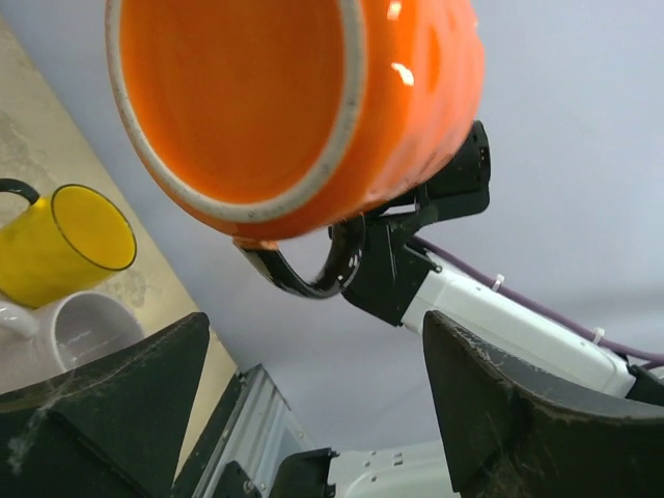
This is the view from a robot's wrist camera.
How far off is the spot at pixel x=628, y=421 from whoever took this picture?
Roughly 4.6 centimeters

Report the depth value at the spot at pixel x=617, y=363.
Roughly 31.5 centimeters

Checking: how far is the spot at pixel x=221, y=146 from my camera right now?
Roughly 10.1 centimeters

Camera-to-spot at pixel x=464, y=292 range?
Roughly 31.3 centimeters

distance camera the spot at pixel x=530, y=414
Roughly 6.8 centimeters

The spot at pixel x=510, y=161 — depth?
Roughly 56.7 centimeters

